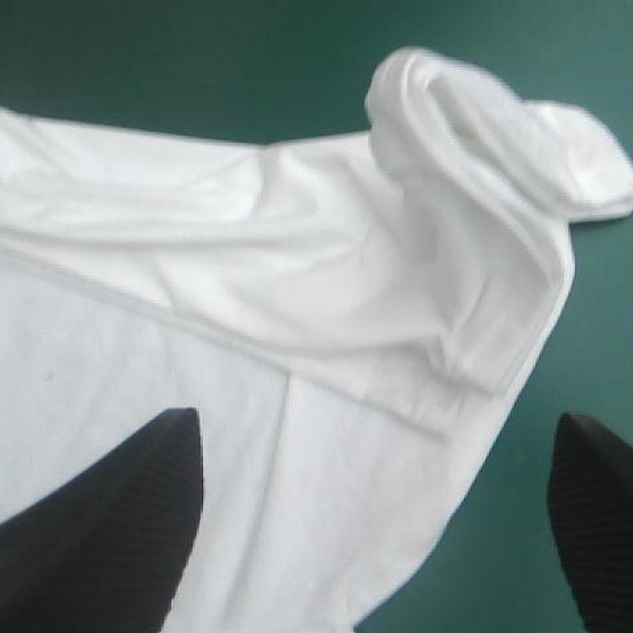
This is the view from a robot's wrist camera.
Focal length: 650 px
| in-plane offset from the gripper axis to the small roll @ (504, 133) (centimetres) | right 6.8, up 2.7 |
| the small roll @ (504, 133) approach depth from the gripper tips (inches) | 9.6 |
